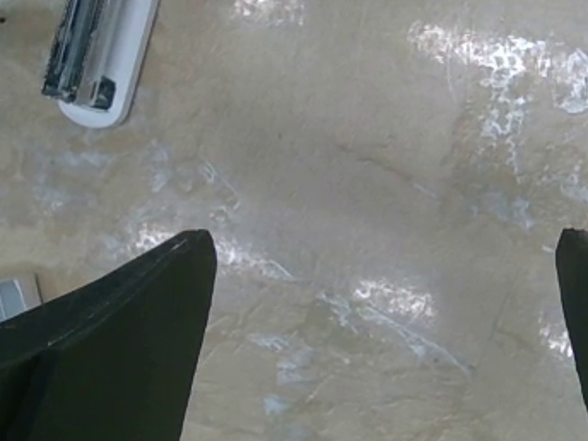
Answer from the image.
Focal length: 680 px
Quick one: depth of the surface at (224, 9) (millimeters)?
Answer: 277 mm
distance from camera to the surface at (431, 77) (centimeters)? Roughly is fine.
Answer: 26 cm
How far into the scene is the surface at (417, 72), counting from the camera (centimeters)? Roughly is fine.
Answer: 26 cm
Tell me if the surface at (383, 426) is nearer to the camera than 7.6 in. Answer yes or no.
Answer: no
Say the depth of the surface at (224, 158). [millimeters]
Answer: 285 mm
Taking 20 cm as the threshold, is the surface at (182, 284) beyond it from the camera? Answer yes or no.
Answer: no
